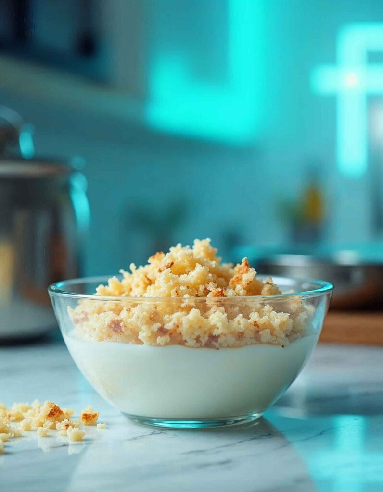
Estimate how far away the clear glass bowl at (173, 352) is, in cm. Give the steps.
Endpoints: (47, 291), (332, 291)
Real span ≈ 13.9 cm
Span in pixels = 332 - 47 = 285 px
Focal length ≈ 1170 px
Distance from the camera = focal length * real span / span in pixels = 1170 * 13.9 / 285 = 57.1 cm
